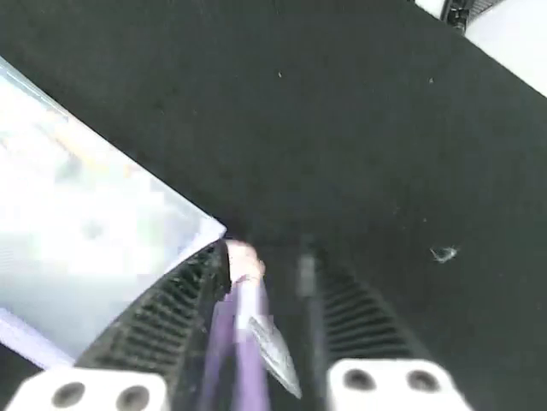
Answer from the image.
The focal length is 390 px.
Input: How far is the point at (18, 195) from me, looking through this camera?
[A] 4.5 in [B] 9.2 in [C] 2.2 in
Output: [B] 9.2 in
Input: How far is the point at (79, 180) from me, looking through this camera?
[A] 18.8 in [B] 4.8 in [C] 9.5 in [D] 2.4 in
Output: [C] 9.5 in
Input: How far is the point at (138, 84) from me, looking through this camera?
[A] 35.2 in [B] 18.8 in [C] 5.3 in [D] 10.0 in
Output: [D] 10.0 in
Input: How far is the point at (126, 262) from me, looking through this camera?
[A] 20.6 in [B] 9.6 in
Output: [B] 9.6 in
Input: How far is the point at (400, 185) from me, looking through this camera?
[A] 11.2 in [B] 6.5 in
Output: [A] 11.2 in
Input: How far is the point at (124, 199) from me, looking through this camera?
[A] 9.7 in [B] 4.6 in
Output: [A] 9.7 in
